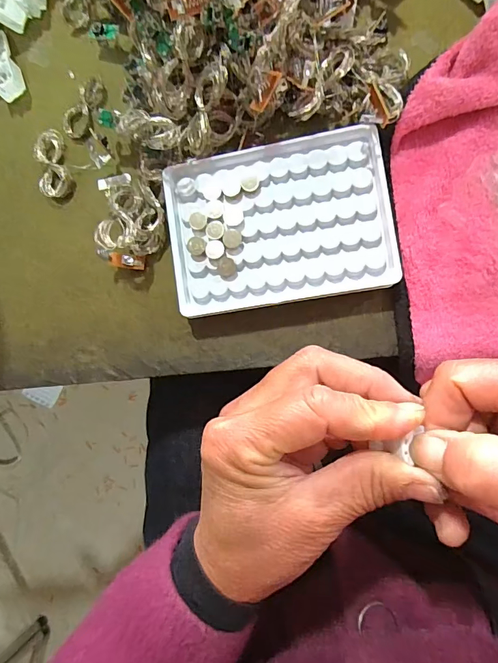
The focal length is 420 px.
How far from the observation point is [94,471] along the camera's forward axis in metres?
1.071

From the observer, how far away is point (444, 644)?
223 millimetres

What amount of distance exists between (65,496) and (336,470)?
3.550ft

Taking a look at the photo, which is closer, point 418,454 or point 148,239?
point 418,454

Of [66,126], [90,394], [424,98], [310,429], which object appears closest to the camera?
[310,429]

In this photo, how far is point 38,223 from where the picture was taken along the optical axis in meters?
0.288

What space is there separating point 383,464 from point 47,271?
24.3 centimetres

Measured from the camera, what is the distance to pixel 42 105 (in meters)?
0.295

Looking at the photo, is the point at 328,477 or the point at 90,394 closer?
the point at 328,477

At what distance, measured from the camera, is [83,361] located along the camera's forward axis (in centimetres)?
27.7

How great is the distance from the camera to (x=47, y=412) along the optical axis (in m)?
1.058

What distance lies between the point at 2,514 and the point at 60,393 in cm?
33.7

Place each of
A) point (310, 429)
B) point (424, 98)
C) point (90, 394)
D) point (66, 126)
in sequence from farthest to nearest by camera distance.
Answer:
1. point (90, 394)
2. point (66, 126)
3. point (424, 98)
4. point (310, 429)

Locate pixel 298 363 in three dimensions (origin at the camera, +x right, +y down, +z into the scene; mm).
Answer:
(24, 16, 202)

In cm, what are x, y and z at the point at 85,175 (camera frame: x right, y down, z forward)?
(-11.1, -10.6, 28.4)

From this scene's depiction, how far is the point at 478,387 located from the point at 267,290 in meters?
0.124

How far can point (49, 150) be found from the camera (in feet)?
0.933

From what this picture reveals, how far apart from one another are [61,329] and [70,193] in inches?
3.65

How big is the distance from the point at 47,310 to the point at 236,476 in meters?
0.186

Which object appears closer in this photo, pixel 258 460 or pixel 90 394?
pixel 258 460

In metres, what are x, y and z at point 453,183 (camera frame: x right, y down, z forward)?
(0.119, -0.086, 0.244)

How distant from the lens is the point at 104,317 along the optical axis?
10.88 inches

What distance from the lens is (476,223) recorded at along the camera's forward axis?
9.49 inches
